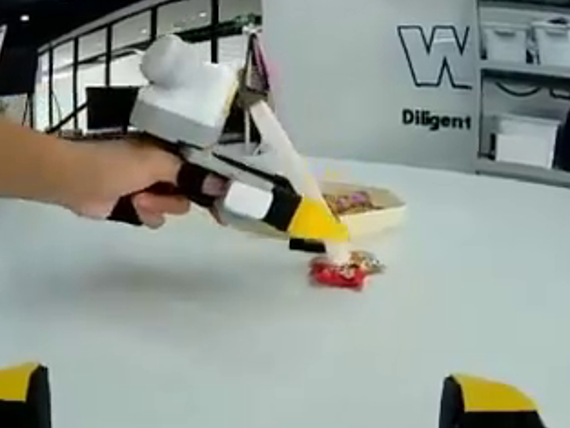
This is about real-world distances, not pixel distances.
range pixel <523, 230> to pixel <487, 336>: 33.2 cm
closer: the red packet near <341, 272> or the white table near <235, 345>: The white table
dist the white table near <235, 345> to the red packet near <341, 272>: 12.2 cm
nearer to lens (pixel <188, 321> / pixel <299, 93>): Pixel <188, 321>
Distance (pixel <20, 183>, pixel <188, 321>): 15.8 cm
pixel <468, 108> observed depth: 235.4 cm
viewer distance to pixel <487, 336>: 22.6 cm
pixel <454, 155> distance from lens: 248.2 cm
